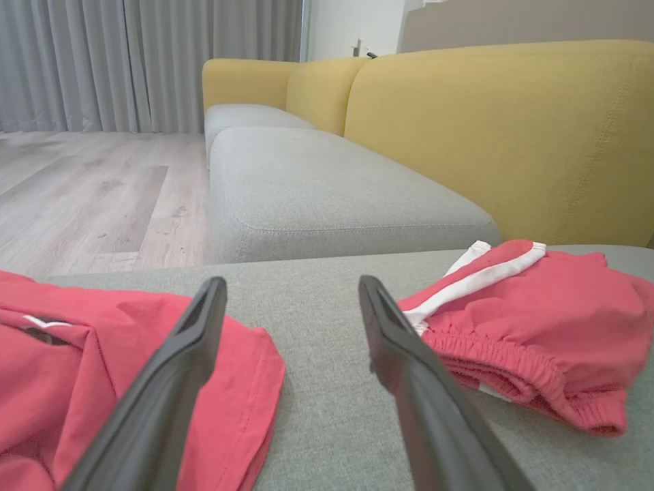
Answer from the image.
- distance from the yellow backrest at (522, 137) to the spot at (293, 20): 3.10m
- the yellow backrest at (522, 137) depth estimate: 0.73m
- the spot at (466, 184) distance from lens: 0.86m
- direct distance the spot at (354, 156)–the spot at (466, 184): 0.30m
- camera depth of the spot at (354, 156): 0.96m
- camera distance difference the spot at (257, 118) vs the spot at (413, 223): 1.11m
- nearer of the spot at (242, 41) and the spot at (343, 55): the spot at (343, 55)
